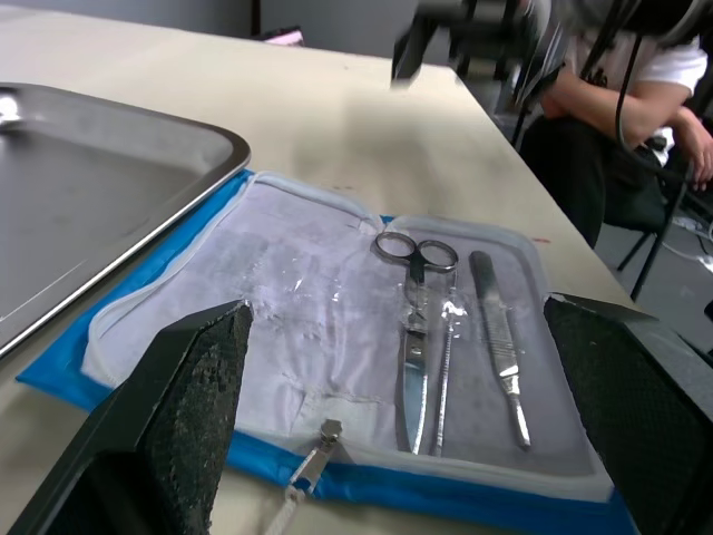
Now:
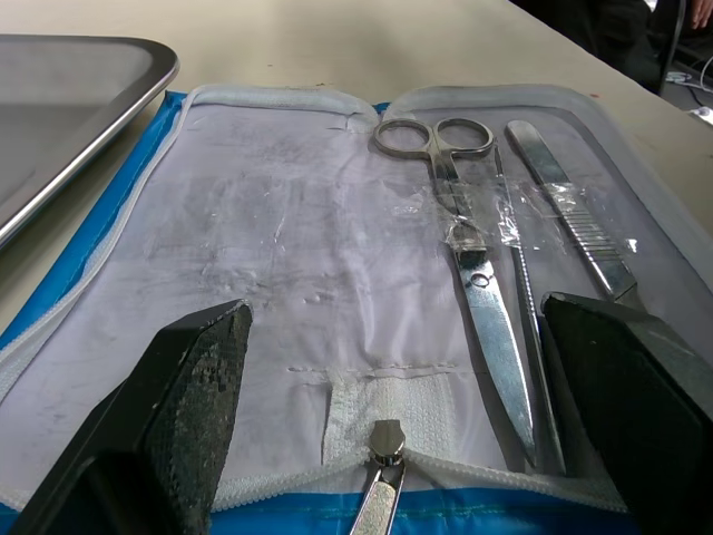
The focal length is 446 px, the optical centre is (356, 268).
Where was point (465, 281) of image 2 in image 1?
[406, 349]
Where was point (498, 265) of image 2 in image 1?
[432, 344]
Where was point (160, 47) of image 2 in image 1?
[241, 141]
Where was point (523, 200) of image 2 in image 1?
[463, 306]
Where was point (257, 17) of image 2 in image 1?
[318, 121]
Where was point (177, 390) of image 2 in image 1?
on the gripper
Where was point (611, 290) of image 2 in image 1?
[499, 373]
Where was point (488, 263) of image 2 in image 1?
[425, 341]
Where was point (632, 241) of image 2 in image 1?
[527, 346]
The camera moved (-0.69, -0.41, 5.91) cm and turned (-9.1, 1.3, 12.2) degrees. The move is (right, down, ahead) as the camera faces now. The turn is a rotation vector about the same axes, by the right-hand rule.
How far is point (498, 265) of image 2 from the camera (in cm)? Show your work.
In image 1: (432, 344)
Lens distortion: small
Without the rotation = (432, 344) rotated by (9.1, -1.3, -12.2) degrees = (428, 256)
Shift in x = 428 - 498 = -70 px
Pixels from centre = 428 - 356 = 72 px
Depth = (focal length * move right - pixels from centre * move ahead) / shift = (446 * (-0.69) - 72 * 5.91) / (-70) = (-307.74 - 425.52) / (-70) = -733.26 / (-70) = 10.5 cm
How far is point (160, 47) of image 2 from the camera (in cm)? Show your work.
In image 1: (241, 141)
Lens distortion: small
Without the rotation = (241, 141) rotated by (9.1, -1.3, -12.2) degrees = (190, 90)
Shift in y = 90 - 47 = 43 px
Pixels from centre = 90 - 268 = -178 px
Depth = (focal length * move down - pixels from centre * move ahead) / shift = (446 * (-0.41) - (-178) * 5.91) / 43 = (-182.86 - (-1051.98)) / 43 = 869.12 / 43 = 20.2 cm
